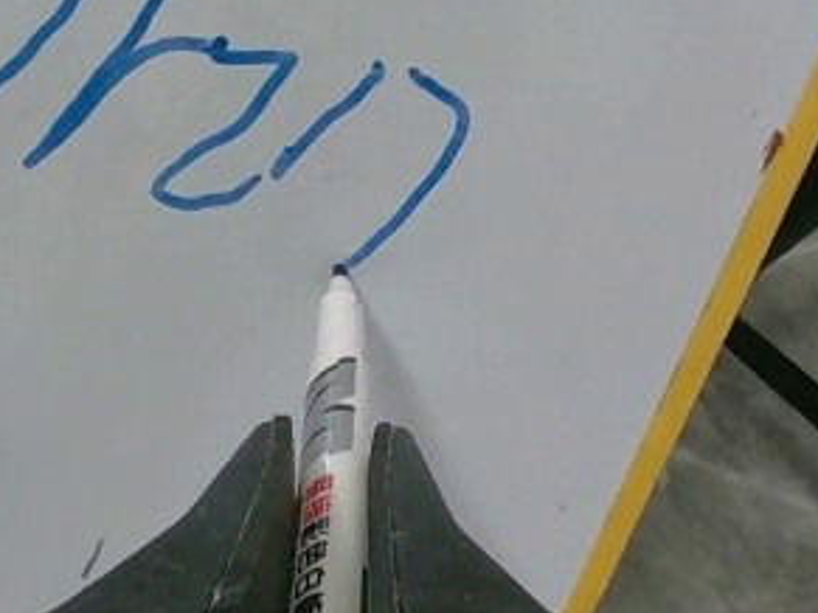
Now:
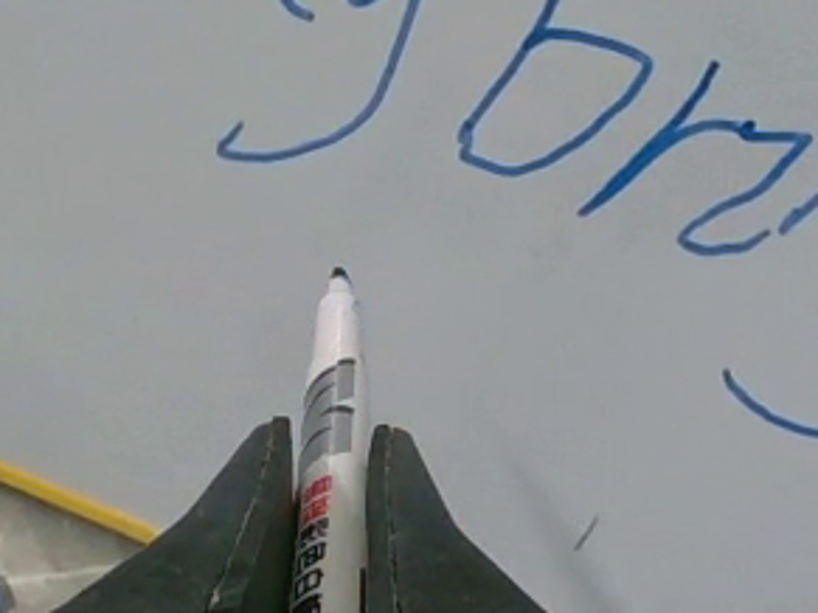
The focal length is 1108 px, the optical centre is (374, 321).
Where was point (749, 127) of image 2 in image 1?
[220, 46]
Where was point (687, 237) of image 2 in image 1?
[162, 189]
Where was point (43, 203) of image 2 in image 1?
out of view
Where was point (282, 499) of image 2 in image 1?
on the gripper
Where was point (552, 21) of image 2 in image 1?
out of view
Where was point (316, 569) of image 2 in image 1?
moved
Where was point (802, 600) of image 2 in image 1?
hidden
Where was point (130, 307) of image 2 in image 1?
out of view
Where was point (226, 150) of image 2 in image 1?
out of view
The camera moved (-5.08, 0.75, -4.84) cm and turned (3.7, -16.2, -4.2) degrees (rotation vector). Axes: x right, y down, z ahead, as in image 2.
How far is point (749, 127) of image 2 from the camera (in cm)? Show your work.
Match in image 1: (220, 46)
Lens distortion: small
Without the rotation = (220, 46) rotated by (-3.7, 16.2, 4.2) degrees = (553, 122)
Parallax in x = 553 - 749 = -196 px
Pixels from centre = 553 - 374 = 179 px
Depth = (focal length * move right - pixels from centre * move ahead) / parallax = (1108 * (-5.08) - 179 * (-4.84)) / (-196) = (-5628.64 - (-866.36)) / (-196) = -4762.28 / (-196) = 24.3 cm
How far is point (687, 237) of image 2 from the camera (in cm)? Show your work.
Match in image 1: (162, 189)
Lens distortion: small
Without the rotation = (162, 189) rotated by (-3.7, 16.2, 4.2) degrees = (486, 259)
Parallax in x = 486 - 687 = -201 px
Pixels from centre = 486 - 374 = 112 px
Depth = (focal length * move right - pixels from centre * move ahead) / parallax = (1108 * (-5.08) - 112 * (-4.84)) / (-201) = (-5628.64 - (-542.08)) / (-201) = -5086.56 / (-201) = 25.3 cm
